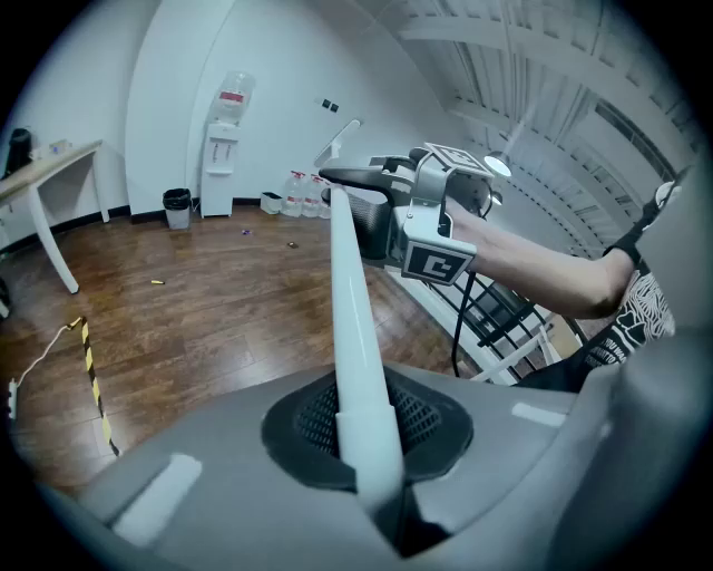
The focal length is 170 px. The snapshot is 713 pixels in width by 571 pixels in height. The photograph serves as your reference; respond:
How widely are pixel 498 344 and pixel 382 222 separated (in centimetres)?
200.1

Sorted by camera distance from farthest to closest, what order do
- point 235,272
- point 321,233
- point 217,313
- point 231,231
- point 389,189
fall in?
point 321,233 → point 231,231 → point 235,272 → point 217,313 → point 389,189

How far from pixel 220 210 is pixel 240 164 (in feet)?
1.730

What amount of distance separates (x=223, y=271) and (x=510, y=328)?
248.2cm

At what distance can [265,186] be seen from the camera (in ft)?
5.557

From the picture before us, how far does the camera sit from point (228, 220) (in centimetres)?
138.2

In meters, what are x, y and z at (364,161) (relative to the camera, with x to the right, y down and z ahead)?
(0.009, -0.134, 0.165)

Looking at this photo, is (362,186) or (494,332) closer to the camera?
(362,186)

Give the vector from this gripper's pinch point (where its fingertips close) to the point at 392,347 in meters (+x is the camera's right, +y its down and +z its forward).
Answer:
(0.252, 0.424, 1.044)

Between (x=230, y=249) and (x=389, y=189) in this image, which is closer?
(x=389, y=189)

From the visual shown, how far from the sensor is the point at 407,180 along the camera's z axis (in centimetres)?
15.3

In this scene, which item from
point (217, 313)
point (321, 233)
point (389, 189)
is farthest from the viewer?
point (321, 233)

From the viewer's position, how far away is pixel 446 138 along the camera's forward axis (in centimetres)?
273.9

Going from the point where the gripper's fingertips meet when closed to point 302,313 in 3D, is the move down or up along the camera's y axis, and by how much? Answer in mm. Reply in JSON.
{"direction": "down", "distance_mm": 158}

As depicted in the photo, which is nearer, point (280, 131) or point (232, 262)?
point (232, 262)

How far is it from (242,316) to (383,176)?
3.342 ft

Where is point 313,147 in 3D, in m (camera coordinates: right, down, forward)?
(-0.514, -1.602, 1.683)

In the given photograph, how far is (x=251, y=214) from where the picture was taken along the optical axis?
5.280ft

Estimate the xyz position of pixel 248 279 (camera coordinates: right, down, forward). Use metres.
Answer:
(-0.738, -0.013, 1.045)

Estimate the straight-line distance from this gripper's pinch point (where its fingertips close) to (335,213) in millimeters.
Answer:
128

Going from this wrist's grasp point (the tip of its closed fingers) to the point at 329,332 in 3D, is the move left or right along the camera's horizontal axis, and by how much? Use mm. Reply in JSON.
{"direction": "left", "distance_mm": 181}

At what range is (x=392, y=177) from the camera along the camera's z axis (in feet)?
0.517

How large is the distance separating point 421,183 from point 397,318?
1373mm

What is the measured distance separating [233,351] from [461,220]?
99.2cm

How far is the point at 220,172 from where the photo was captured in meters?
1.076

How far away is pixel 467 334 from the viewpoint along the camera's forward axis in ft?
5.128

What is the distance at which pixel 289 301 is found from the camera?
1.072 meters
